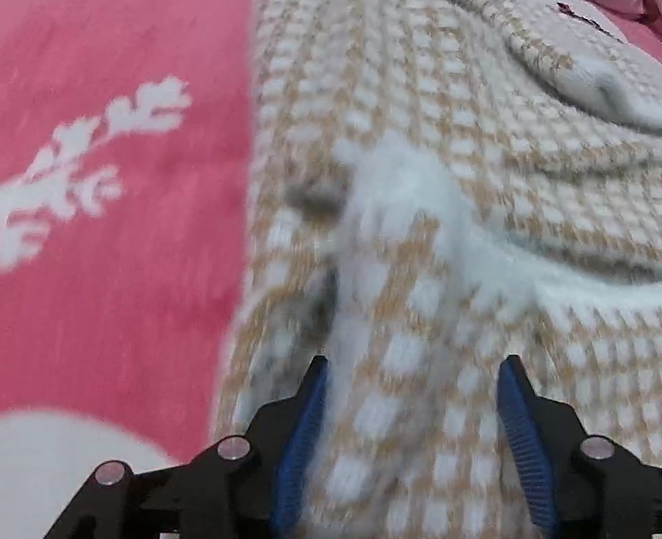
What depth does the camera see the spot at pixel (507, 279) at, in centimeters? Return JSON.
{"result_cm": 12.4}
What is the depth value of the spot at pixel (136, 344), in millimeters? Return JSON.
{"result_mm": 118}
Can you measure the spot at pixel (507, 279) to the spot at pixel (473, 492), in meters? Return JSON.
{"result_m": 0.065}
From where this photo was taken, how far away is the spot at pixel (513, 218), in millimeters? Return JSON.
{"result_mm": 130}
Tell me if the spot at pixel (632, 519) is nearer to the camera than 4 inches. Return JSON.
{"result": true}
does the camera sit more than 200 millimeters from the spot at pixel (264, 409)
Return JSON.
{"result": false}
